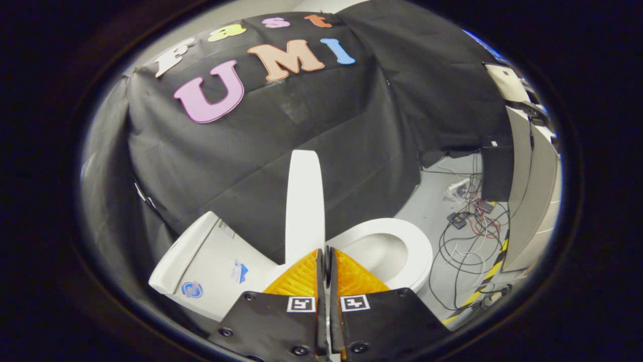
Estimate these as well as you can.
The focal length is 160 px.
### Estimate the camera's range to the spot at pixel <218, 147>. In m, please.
0.506 metres

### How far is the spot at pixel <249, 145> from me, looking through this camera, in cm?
56.5 centimetres

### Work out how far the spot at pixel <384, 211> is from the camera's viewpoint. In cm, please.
91.4 centimetres

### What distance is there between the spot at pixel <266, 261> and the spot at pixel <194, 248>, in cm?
25.8 centimetres

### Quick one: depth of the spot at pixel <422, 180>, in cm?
105.7 centimetres

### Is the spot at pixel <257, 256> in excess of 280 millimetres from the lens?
yep

